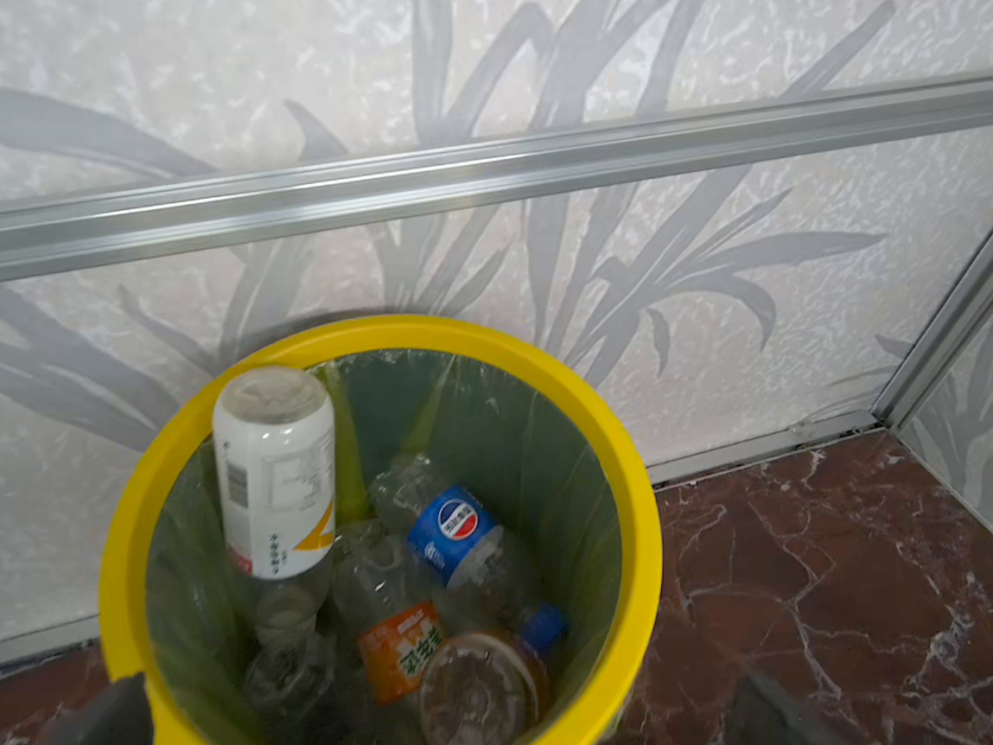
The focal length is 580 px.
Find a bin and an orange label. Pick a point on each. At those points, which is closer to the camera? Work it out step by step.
Bin: at (434, 384), depth ≈ 40.5 cm
Orange label: at (399, 646), depth ≈ 36.1 cm
Depths: 36.1 < 40.5
Answer: orange label
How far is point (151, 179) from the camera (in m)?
0.347
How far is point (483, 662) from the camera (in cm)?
29.0
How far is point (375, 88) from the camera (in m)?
0.351
